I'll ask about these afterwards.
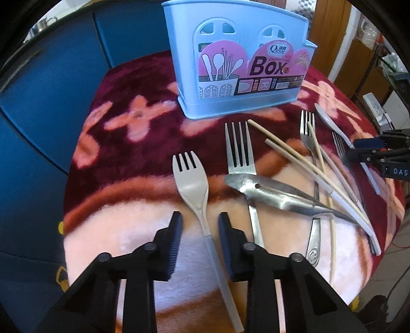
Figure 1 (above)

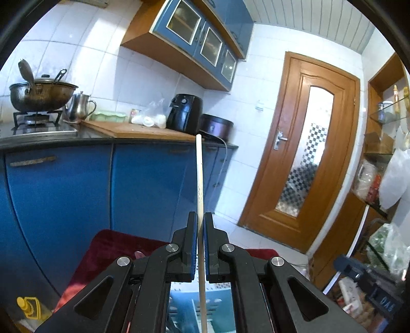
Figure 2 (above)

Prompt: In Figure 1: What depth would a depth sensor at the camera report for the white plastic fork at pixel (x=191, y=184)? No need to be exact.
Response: approx. 0.13 m

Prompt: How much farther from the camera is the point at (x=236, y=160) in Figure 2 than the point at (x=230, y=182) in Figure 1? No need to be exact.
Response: 1.50 m

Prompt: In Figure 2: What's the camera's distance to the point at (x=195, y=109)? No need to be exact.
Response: approx. 1.10 m

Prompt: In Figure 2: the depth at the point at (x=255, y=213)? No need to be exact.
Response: approx. 1.59 m

